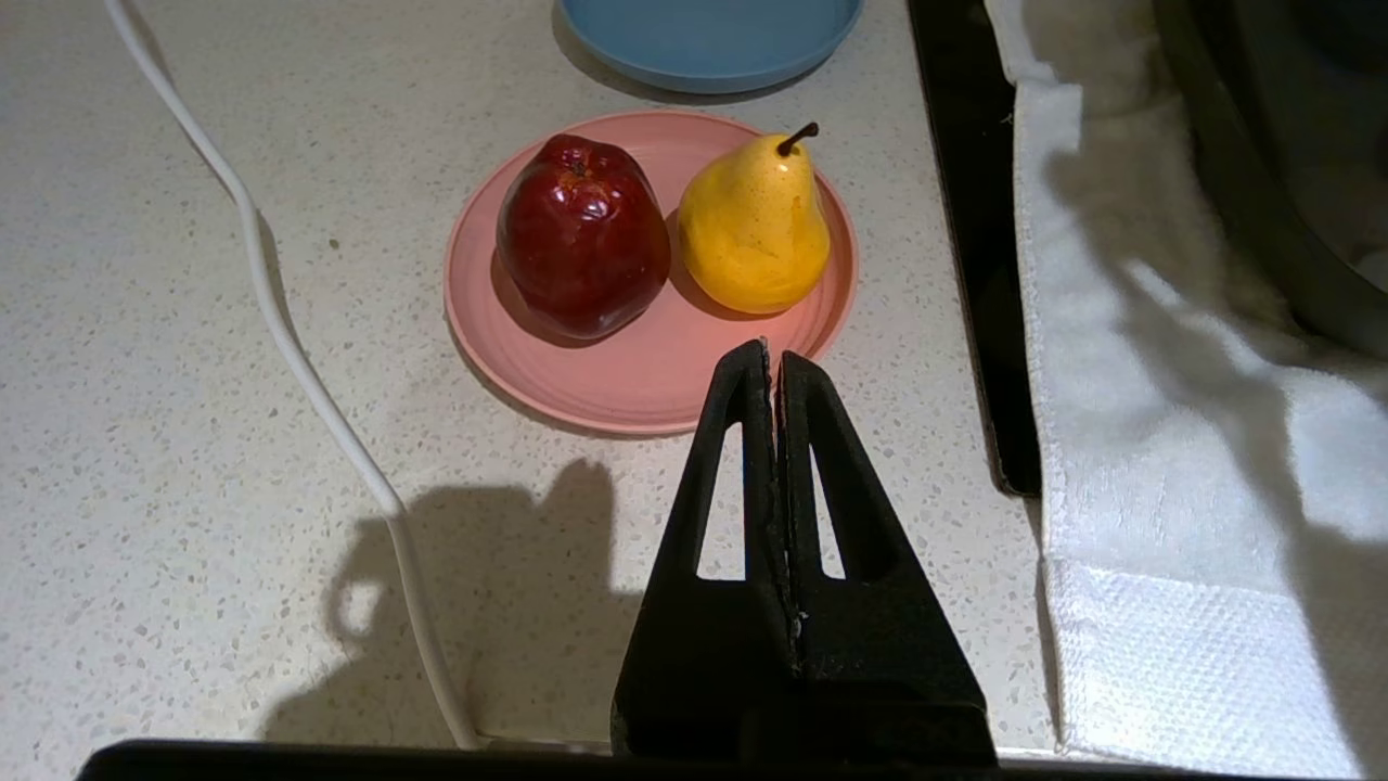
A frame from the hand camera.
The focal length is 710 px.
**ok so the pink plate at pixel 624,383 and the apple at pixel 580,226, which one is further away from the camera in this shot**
The pink plate.

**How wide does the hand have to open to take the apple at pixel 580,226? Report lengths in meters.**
0.066 meters.

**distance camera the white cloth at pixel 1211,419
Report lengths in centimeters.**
30.9 centimeters.

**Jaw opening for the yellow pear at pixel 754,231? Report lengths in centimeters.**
6.2 centimeters.

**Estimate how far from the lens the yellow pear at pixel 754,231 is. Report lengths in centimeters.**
28.8 centimeters.

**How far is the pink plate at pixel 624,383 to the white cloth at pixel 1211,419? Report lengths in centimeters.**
26.0 centimeters.

